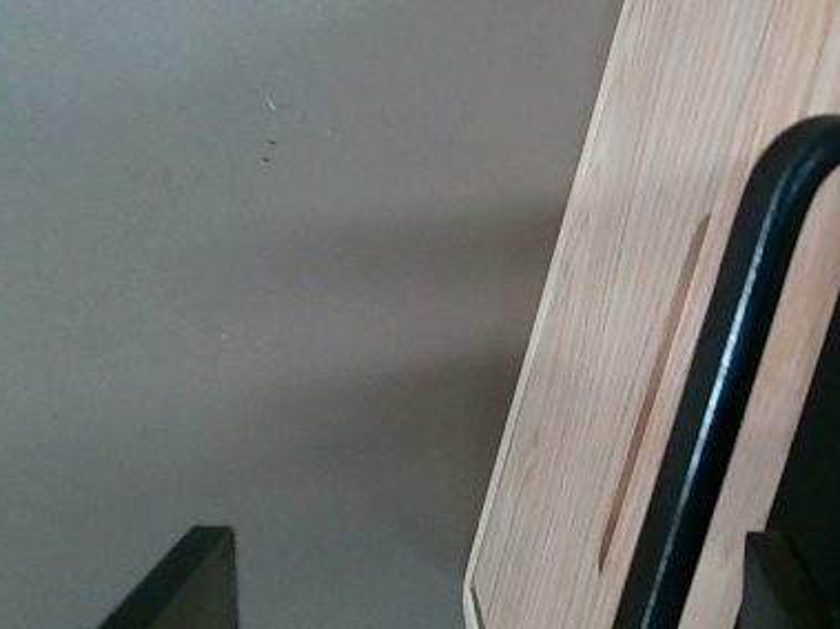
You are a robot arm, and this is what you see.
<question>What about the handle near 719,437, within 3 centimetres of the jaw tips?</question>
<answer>no</answer>
